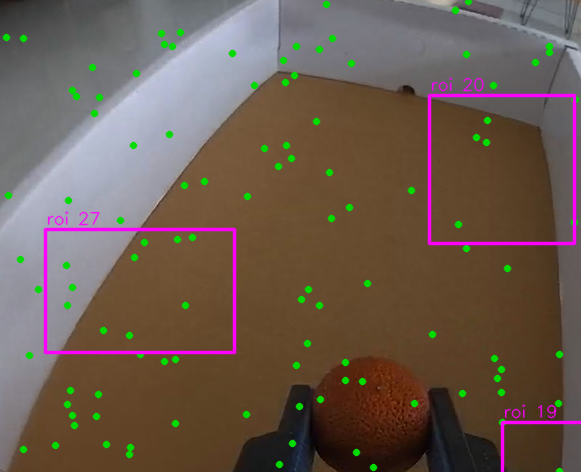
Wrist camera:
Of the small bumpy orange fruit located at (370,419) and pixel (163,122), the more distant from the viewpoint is pixel (163,122).
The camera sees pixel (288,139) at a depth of 0.364 m.
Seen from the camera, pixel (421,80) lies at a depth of 0.401 m.
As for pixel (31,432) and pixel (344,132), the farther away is pixel (344,132).
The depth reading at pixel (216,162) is 0.346 m.
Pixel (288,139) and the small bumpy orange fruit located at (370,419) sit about 0.298 m from each other.
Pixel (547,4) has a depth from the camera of 2.060 m.
